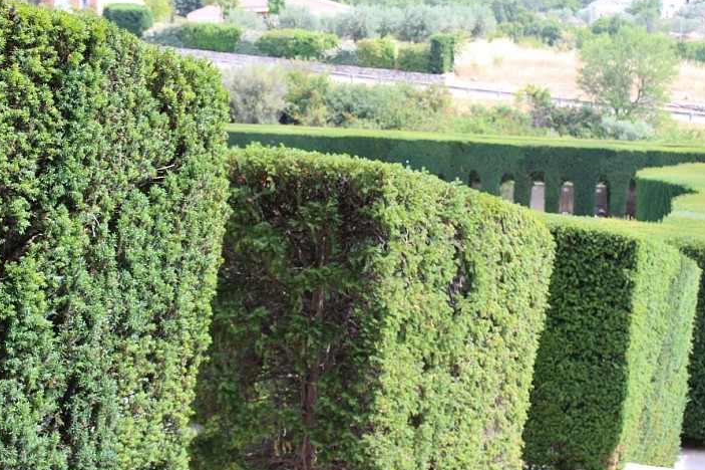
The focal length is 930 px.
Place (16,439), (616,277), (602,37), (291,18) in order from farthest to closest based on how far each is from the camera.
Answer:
(291,18)
(602,37)
(616,277)
(16,439)

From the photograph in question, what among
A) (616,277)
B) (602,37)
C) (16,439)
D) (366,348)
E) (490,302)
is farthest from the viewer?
(602,37)

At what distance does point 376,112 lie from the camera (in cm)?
3585

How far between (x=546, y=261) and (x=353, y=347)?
2655 millimetres

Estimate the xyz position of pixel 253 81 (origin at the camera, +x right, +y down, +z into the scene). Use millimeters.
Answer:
(-3828, -5896, 35769)

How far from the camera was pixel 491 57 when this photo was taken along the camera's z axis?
5703 centimetres

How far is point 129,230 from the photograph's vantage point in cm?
348

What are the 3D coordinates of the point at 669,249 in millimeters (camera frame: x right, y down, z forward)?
(2862, 131, 8401)

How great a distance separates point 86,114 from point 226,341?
5.83 feet

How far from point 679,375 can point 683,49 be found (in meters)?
61.4

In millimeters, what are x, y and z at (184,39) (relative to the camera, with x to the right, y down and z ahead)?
(-10491, -12146, 57745)

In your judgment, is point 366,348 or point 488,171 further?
point 488,171

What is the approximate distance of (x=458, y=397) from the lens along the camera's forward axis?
5.12 m

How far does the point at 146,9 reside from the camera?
61.5 meters

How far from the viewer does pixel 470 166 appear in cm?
2399

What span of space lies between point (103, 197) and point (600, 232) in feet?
16.1

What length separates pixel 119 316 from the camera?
3497 millimetres

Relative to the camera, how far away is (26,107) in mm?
2903

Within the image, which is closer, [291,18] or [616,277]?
[616,277]

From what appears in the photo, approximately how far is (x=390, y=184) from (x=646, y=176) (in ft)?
43.0

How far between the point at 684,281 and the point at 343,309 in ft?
18.0

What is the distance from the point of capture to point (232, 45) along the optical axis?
5663 cm

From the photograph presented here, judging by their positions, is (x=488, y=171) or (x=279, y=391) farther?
(x=488, y=171)
